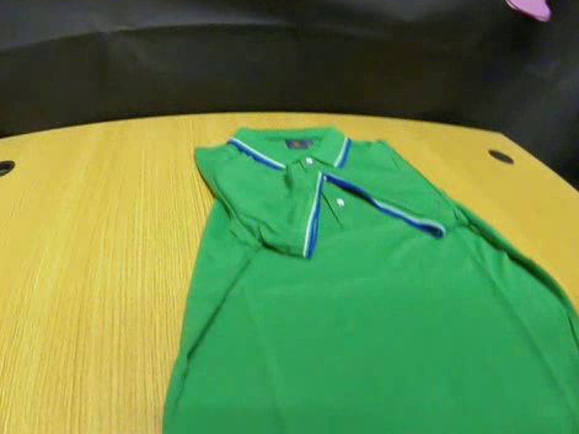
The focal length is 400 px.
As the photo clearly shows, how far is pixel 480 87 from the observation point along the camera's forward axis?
28.12 inches

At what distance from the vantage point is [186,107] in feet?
2.057

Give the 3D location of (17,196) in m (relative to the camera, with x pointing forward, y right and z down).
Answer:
(0.390, -0.317, -0.045)

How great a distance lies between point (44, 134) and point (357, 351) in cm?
60.4

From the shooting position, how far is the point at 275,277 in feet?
0.976

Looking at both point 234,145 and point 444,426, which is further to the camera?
point 234,145

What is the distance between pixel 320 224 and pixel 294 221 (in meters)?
0.029

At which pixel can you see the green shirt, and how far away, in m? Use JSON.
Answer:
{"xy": [369, 360], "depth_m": 0.236}

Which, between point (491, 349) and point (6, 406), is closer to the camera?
point (6, 406)

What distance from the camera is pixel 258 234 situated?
13.09 inches

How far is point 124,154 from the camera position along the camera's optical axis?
1.604 feet

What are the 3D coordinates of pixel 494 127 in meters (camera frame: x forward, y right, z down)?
(0.789, 0.462, -0.251)

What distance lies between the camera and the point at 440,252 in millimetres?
354

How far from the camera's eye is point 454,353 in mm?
248

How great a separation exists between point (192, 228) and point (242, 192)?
71 millimetres

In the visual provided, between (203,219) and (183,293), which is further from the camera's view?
(203,219)

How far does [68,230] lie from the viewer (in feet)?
1.090

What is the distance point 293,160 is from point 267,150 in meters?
0.043

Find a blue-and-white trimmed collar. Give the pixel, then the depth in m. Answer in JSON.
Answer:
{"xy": [307, 167], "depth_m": 0.468}
